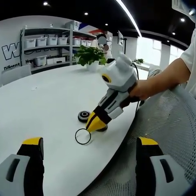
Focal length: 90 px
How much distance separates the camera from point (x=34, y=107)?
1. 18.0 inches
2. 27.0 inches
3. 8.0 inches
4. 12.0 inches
4. 12.0 inches
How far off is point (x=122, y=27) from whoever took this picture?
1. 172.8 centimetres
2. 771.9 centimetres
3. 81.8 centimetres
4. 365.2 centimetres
4. 365.2 centimetres
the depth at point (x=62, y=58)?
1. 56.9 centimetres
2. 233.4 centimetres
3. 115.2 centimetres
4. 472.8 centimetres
2. 233.4 centimetres
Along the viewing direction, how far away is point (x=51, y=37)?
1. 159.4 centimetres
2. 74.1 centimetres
1. 159.4 centimetres
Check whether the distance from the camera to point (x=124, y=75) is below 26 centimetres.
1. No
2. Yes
2. Yes
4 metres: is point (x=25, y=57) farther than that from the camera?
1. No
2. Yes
1. No
